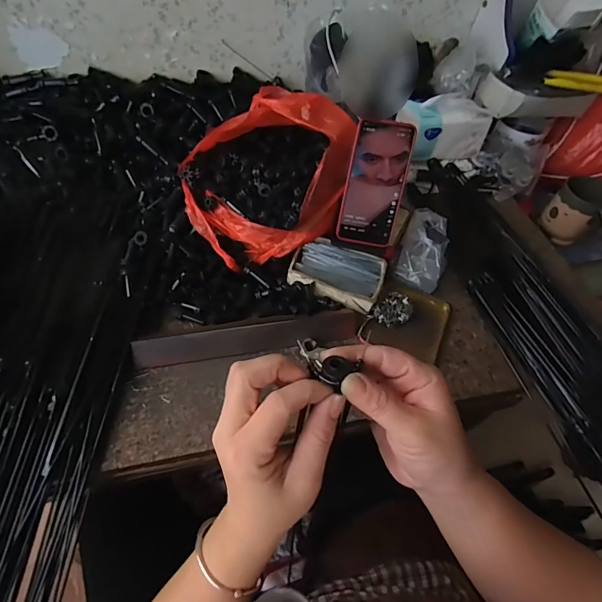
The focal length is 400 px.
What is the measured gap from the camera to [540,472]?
1244mm

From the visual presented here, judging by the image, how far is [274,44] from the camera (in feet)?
2.42

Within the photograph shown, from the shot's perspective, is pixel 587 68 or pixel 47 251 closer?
pixel 47 251

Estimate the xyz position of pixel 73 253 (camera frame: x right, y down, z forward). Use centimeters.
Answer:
(-31.2, -6.5, 52.0)

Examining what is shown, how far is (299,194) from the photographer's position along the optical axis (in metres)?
0.56

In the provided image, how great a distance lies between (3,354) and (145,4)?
23.03 inches

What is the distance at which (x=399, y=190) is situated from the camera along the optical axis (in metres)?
0.55

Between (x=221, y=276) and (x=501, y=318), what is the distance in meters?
0.40

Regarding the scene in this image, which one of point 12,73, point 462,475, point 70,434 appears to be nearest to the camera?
point 462,475

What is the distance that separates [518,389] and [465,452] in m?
0.33

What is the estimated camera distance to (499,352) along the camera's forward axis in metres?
0.57

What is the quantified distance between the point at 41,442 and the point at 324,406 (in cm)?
33.8

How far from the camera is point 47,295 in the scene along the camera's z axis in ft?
1.57

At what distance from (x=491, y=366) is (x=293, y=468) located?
0.40m

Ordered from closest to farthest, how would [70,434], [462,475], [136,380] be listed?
[462,475]
[70,434]
[136,380]

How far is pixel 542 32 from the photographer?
766 mm

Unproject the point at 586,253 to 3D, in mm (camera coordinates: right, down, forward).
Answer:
(561, -98, 828)

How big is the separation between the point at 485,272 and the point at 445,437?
42.9cm

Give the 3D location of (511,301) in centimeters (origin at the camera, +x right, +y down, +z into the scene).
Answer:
(30.1, -0.1, 59.9)

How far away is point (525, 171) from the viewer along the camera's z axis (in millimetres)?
770

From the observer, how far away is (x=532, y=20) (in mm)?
783

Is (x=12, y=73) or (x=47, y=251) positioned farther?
(x=12, y=73)

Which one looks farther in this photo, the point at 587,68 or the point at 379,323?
the point at 587,68
